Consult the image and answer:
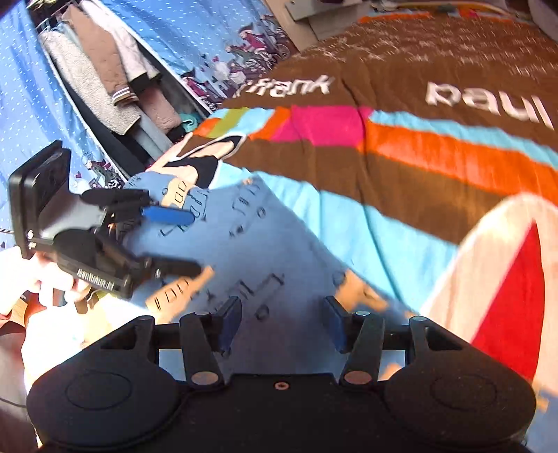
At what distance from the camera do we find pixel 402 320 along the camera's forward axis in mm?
135

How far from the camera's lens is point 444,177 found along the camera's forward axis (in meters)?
0.185

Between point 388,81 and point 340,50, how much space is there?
279 millimetres

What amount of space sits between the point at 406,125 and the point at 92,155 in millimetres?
894

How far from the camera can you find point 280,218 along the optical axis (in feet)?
0.743

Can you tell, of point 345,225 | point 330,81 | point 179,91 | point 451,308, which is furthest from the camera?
point 179,91

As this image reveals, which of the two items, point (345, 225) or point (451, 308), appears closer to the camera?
point (451, 308)

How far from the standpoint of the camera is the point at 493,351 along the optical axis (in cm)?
10.0

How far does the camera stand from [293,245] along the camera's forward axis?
8.07 inches

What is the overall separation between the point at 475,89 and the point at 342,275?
1.042 ft

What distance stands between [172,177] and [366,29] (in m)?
0.765

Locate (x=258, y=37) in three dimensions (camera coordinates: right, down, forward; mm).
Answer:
(-102, -860, 855)

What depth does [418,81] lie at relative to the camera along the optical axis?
29.2cm

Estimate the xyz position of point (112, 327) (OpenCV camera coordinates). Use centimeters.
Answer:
(-19.3, 9.9, 23.8)

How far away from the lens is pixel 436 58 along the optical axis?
320mm

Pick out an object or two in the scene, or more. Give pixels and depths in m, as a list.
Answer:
- pants (264, 251): 0.215 m

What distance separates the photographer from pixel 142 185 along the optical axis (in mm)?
336

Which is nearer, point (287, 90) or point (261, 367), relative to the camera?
point (261, 367)
